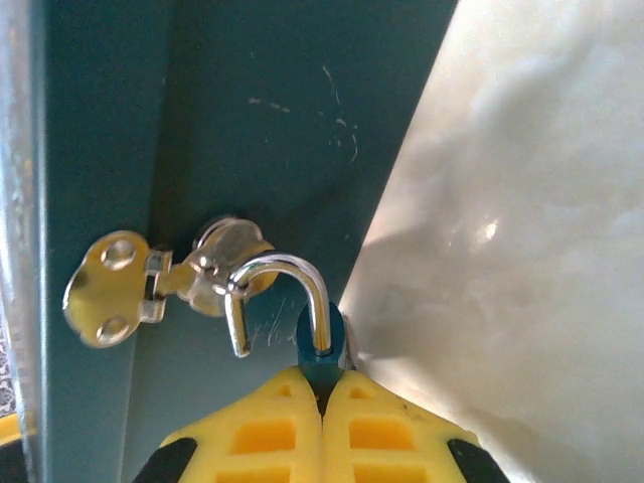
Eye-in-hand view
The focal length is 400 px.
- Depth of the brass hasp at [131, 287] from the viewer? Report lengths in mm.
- About 73mm
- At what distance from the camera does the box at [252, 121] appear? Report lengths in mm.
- About 72mm
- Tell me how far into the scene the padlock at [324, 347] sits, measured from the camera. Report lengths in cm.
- About 8.5cm
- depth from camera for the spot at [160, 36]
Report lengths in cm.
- About 5.6cm
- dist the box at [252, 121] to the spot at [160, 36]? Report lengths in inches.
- About 0.8in
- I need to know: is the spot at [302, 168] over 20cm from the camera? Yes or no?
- No
